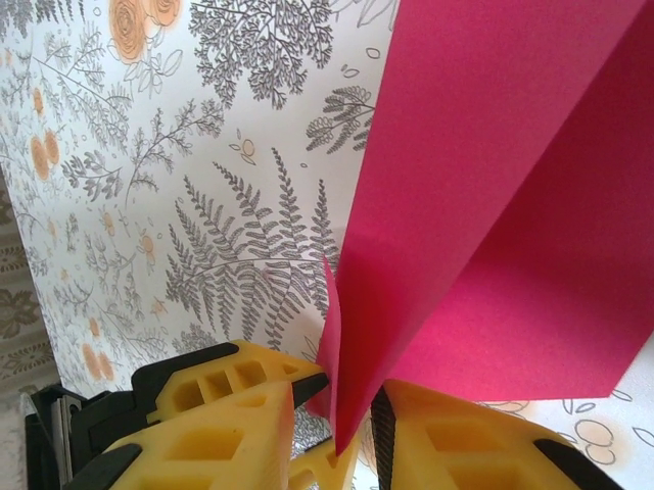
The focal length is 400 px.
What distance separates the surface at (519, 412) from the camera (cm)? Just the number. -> 12.4
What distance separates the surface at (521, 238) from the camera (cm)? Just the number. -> 10.9
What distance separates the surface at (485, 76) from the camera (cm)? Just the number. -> 10.6
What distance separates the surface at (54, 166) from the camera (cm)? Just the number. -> 34.1
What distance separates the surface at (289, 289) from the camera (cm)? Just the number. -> 18.1
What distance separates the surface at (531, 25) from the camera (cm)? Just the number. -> 9.7
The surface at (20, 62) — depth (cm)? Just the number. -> 33.7
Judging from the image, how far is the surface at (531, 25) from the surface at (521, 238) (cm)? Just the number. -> 5.4
